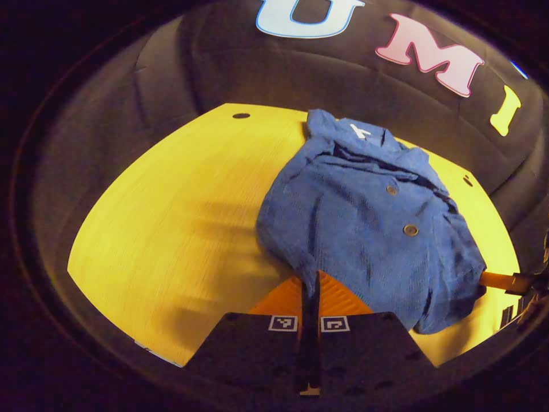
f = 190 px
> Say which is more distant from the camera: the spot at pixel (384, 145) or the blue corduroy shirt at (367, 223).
The spot at pixel (384, 145)
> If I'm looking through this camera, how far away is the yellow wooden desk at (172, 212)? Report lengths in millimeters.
240 millimeters
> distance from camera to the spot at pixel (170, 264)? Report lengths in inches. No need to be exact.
7 inches
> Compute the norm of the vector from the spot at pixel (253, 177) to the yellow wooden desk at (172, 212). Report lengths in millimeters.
140 millimeters
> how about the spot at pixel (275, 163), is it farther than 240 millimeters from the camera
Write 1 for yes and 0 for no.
1
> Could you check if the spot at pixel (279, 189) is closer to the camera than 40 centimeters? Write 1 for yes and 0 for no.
1
